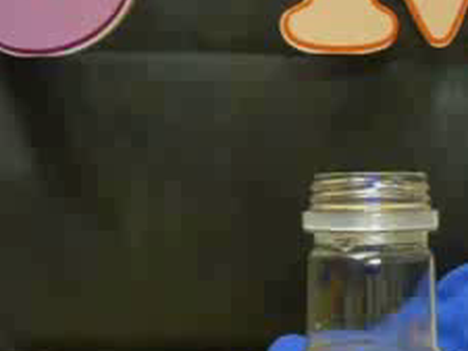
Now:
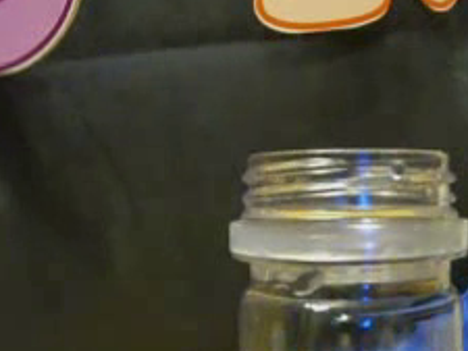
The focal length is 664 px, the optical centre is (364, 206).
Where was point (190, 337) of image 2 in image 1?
[185, 310]
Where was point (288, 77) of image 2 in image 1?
[302, 89]
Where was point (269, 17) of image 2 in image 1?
[292, 36]
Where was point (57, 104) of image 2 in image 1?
[92, 88]
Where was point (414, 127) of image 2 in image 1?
[405, 144]
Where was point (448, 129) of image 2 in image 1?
[430, 150]
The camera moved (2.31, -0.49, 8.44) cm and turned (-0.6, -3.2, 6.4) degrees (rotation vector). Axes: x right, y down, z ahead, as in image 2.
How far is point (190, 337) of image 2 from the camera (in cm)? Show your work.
Match in image 1: (185, 310)
Lens distortion: too large to triangulate
Estimated depth ≈ 56.9 cm
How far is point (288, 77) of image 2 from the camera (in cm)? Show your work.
Match in image 1: (302, 89)
Lens distortion: too large to triangulate
Estimated depth ≈ 54.3 cm
